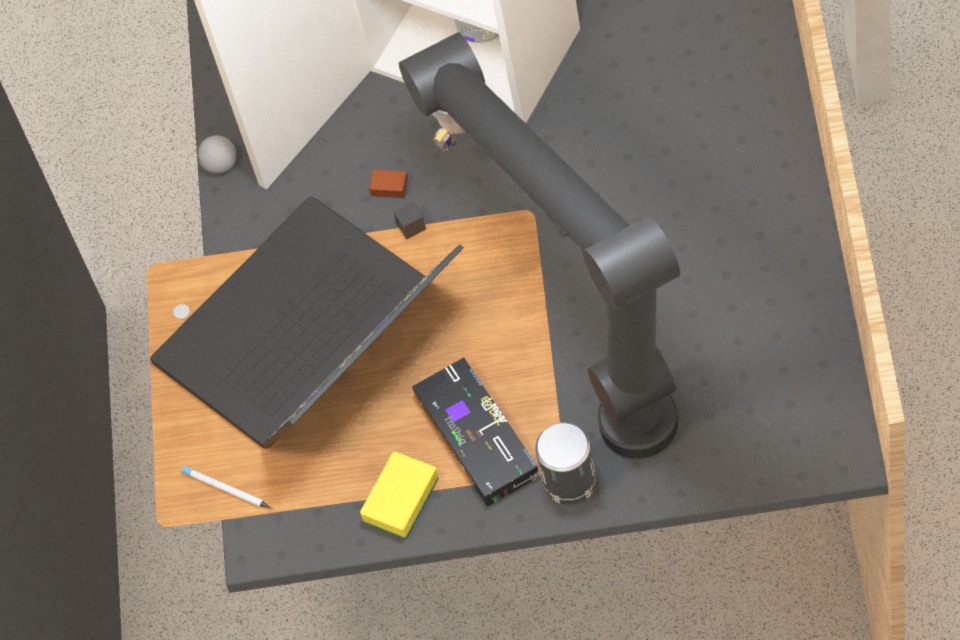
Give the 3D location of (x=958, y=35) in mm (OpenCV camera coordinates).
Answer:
(878, -522, 5423)

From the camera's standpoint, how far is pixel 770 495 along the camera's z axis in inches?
157.58

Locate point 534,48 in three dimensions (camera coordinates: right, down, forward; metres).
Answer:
(0.079, -0.393, 4.276)

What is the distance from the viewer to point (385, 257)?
4.253 m

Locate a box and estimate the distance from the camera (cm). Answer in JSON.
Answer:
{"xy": [476, 432], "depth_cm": 406.9}

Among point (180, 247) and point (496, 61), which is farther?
point (180, 247)

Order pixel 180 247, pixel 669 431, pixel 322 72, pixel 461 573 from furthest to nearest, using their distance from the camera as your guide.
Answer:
pixel 180 247 → pixel 461 573 → pixel 322 72 → pixel 669 431

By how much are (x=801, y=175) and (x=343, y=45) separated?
694mm

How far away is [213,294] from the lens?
4.258m

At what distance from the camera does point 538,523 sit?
13.204ft

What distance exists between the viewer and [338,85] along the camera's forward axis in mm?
4372

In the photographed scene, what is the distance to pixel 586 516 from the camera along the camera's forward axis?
402.1 cm

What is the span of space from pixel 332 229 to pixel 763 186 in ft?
2.054

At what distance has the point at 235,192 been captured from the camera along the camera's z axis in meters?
4.356

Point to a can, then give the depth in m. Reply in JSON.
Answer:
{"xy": [566, 463], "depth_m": 3.940}

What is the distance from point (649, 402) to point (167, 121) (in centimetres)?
185.3

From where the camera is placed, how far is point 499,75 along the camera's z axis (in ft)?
14.391

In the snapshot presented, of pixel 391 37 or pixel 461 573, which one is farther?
pixel 461 573

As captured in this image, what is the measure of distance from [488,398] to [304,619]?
1036 mm
